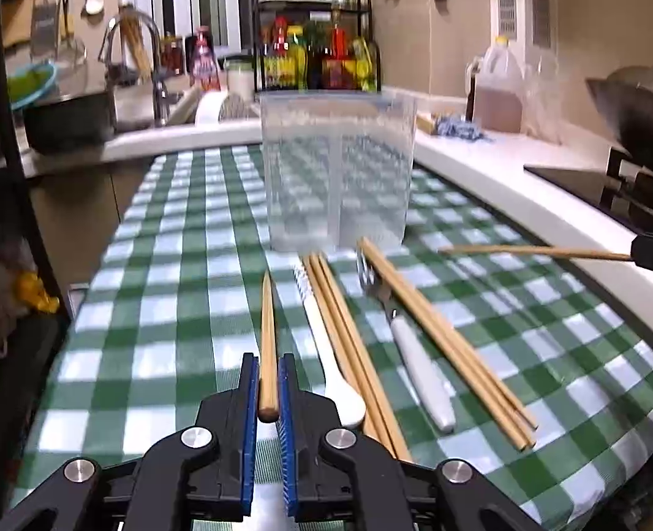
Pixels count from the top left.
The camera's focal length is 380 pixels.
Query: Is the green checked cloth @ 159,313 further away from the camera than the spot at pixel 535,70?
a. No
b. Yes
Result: a
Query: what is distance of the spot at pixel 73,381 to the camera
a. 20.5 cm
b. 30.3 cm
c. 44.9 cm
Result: a
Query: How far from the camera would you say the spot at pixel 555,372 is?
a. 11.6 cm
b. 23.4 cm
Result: b
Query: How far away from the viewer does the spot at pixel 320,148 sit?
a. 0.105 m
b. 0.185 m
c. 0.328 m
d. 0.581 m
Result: c
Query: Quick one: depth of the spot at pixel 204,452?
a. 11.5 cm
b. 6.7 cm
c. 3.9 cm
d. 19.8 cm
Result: b
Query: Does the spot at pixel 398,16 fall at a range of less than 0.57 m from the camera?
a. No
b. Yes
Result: a
